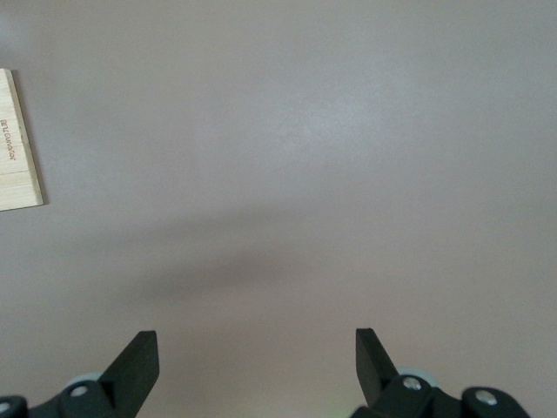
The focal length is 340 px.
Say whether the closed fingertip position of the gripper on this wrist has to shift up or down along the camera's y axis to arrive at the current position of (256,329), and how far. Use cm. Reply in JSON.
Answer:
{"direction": "down", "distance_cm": 17.4}

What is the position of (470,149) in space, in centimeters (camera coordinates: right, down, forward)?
(34.3, -11.0, 60.5)

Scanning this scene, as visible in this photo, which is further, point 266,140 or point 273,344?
point 273,344

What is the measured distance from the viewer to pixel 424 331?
0.657 metres

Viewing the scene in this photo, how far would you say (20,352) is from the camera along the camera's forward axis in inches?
26.23

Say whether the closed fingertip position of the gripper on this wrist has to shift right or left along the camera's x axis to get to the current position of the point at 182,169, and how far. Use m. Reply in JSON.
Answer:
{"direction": "left", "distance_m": 0.168}

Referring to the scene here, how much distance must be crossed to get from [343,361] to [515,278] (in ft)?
1.212

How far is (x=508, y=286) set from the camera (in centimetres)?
64.2

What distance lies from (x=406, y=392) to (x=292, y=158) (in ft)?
1.735

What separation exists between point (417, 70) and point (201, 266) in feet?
1.732

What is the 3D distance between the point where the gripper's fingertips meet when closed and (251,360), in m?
0.560

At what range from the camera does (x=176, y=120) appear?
1.965 ft

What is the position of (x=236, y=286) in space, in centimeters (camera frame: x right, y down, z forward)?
(-8.5, 14.5, 64.5)

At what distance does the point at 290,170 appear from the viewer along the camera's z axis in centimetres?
61.2

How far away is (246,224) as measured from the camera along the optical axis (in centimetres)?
62.7

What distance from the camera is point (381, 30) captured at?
1.887 ft

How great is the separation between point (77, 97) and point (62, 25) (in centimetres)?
12.1

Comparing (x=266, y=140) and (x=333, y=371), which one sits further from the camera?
(x=333, y=371)

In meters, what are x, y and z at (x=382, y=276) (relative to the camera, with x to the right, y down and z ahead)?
(0.194, 0.126, 0.641)

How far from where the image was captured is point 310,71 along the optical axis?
23.07 inches

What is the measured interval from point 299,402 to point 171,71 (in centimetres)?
68.2

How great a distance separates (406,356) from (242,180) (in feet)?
1.550

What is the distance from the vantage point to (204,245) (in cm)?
63.3

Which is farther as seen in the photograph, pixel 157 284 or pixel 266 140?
pixel 157 284

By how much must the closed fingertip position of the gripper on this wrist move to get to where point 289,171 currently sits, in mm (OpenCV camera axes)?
(27, -131, 448)
